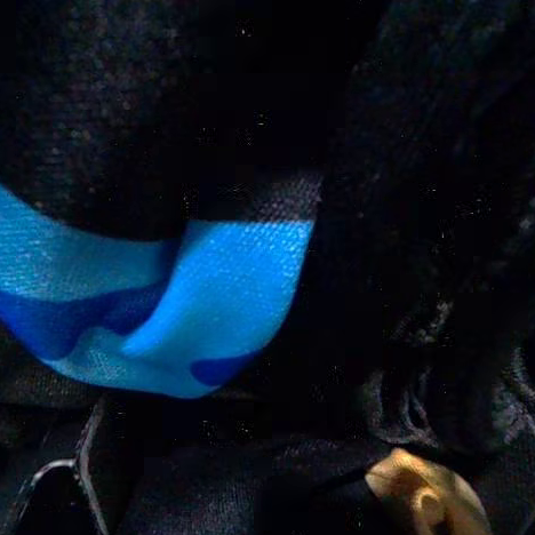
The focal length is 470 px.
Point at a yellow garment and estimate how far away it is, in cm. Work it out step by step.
Location: (424, 494)
Edges: (408, 529), (465, 481)
Apparent size = sqrt((465 - 408)^2 + (529 - 481)^2) = 75 px
Actual size ≈ 1.3 cm
Depth = focal length * actual size / apparent size = 470 * 1.3 / 75 = 8.1 cm
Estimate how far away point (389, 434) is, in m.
0.073
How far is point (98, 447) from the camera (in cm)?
7.0
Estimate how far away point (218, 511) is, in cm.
7.9
